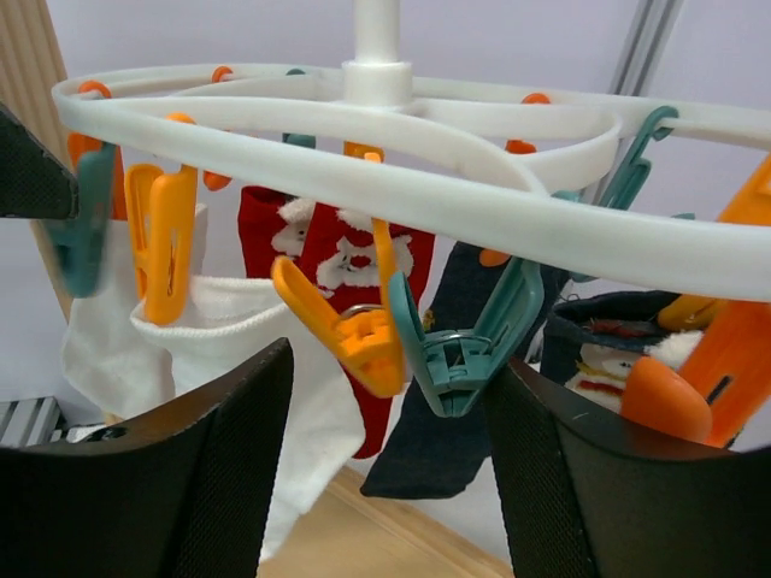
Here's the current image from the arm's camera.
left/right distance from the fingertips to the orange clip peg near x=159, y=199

Left by 6.9 cm

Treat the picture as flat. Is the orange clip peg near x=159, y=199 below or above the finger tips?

Above

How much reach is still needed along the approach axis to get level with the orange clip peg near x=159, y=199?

Approximately 3.1 cm

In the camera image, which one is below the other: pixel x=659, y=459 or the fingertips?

Pixel x=659, y=459

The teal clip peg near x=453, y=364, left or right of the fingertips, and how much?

Right by 1.8 cm

